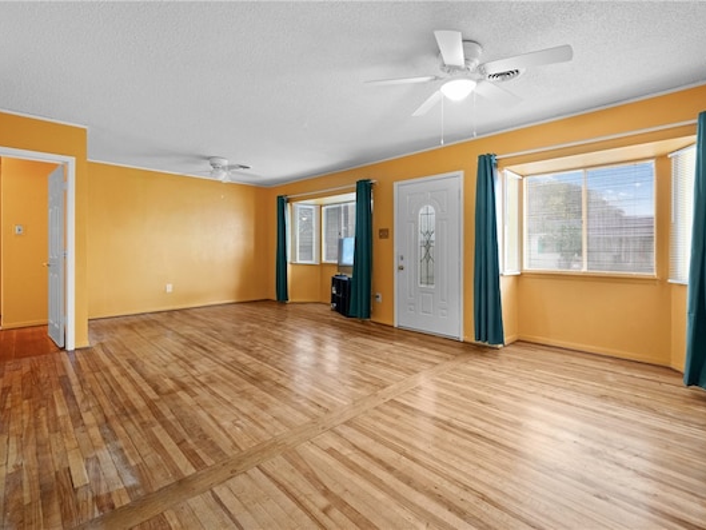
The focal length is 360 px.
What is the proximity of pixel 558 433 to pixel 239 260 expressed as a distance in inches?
251

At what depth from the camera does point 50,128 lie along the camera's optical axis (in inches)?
140

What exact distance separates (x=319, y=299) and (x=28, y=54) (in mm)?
6029

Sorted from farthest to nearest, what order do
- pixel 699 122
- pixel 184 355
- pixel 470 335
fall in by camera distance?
pixel 470 335 > pixel 184 355 > pixel 699 122

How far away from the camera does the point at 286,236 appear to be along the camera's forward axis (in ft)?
24.2

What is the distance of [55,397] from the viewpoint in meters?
2.61

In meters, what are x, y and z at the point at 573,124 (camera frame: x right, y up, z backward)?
(2.23, 1.43, -3.82)

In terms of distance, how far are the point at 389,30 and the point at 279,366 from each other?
9.63 feet

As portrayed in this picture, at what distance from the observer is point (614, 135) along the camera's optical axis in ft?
11.7

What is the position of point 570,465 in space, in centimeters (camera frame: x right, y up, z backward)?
(116, -108, -201)

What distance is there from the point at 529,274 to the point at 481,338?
1.05 meters

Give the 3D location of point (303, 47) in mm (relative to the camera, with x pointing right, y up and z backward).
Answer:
(-348, 1490, -2424)

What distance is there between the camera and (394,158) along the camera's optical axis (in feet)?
17.7

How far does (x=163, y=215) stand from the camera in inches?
244

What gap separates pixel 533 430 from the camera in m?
2.37

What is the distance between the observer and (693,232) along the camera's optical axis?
3024 mm

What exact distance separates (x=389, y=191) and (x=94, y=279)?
4.90m

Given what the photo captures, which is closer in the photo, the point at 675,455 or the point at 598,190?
the point at 675,455

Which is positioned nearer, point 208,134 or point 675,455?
point 675,455

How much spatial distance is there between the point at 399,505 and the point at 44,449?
6.60 feet

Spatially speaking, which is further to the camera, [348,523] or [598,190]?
[598,190]

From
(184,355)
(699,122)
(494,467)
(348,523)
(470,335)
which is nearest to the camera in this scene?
(348,523)

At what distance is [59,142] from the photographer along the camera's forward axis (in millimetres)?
3630
